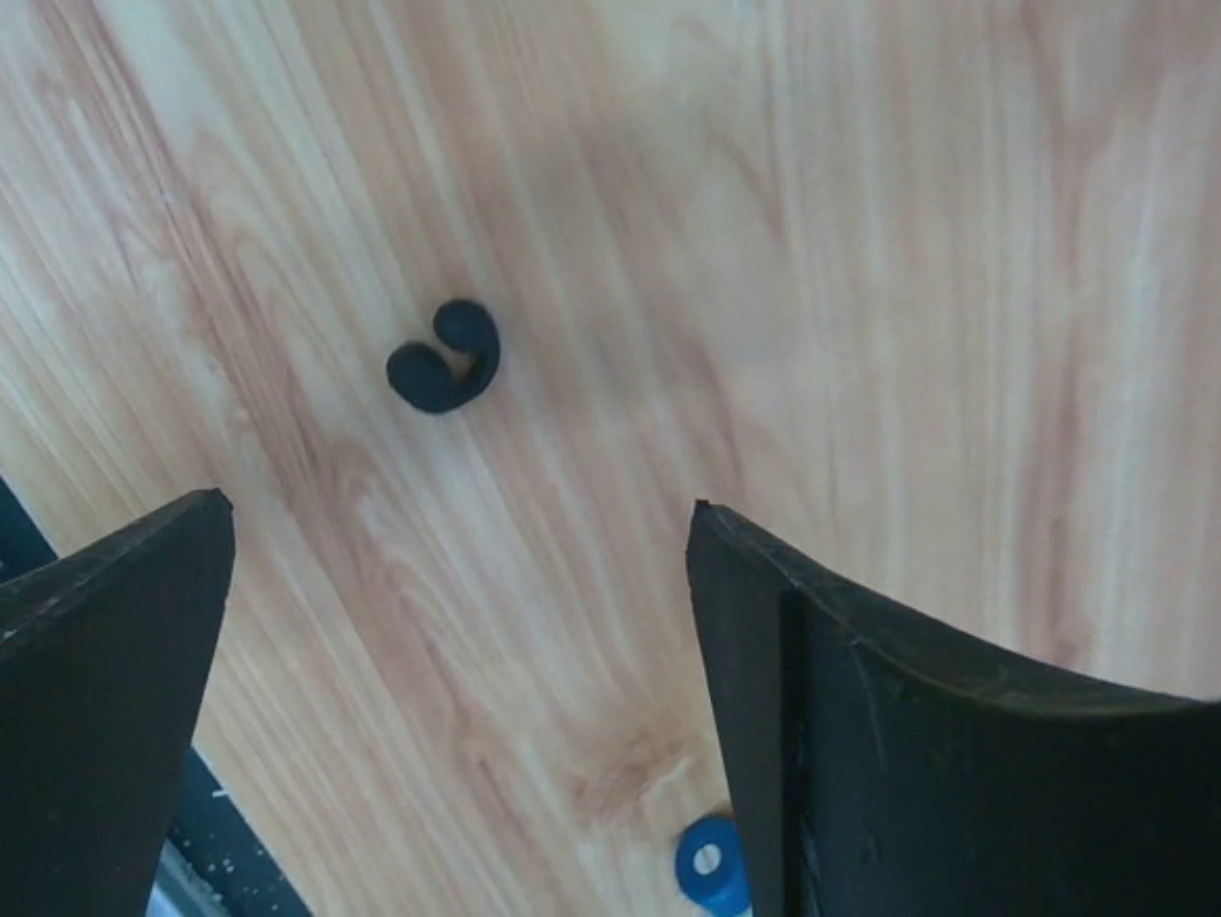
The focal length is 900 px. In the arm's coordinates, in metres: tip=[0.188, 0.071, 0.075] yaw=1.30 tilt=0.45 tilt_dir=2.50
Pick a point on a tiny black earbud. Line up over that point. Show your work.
Tiny black earbud: pixel (436, 390)
Going straight down, the gripper lands at: (423, 383)
Gap right in the image ≈ 0.004 m
Gap up in the image ≈ -0.002 m
Image right, in the arm's axes = (cos(yaw), sin(yaw)) = (cos(1.30), sin(1.30)) = (0.267, 0.964)
Image up, in the arm's axes = (-sin(yaw), cos(yaw)) = (-0.964, 0.267)
Move = gap right × image right + gap up × image up = 0.004 × (0.267, 0.964) + (-0.002) × (-0.964, 0.267) = (0.003, 0.003) m
New position = tip + move = (0.188, 0.071) + (0.003, 0.003) = (0.191, 0.074) m
Length of the move = √(0.003² + 0.003²) = 0.004 m
Lined up before the move (within 0.02 m)? 0.004 < 0.02, so yes
